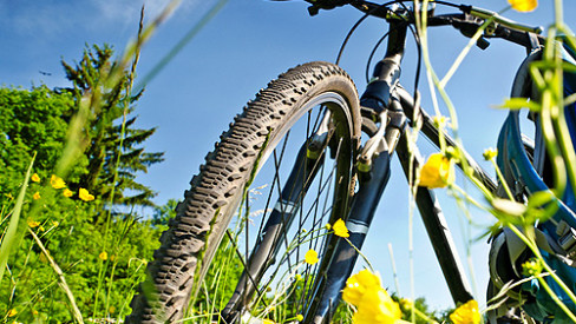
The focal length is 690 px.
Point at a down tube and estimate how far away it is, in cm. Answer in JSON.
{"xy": [436, 227], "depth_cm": 162.7}
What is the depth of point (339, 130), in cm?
138.3
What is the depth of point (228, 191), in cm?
90.2
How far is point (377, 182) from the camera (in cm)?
139.5
